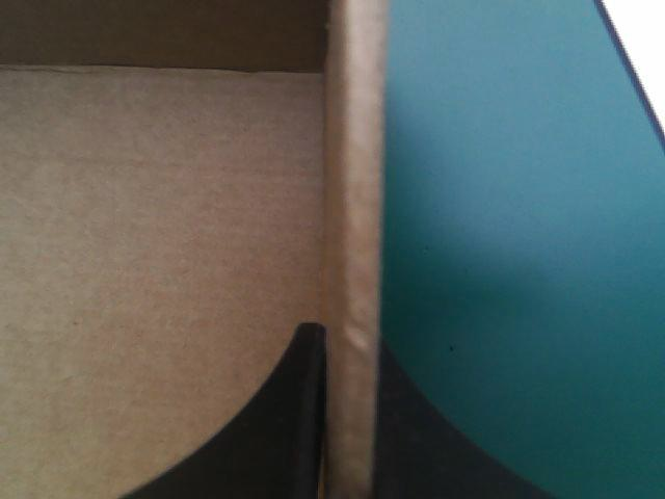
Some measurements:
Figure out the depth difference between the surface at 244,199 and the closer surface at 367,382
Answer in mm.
93 millimetres
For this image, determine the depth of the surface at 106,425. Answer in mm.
179 millimetres
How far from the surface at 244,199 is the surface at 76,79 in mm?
69 millimetres
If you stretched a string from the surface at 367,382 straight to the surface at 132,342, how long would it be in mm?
125 millimetres
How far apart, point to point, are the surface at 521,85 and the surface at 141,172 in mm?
124 millimetres
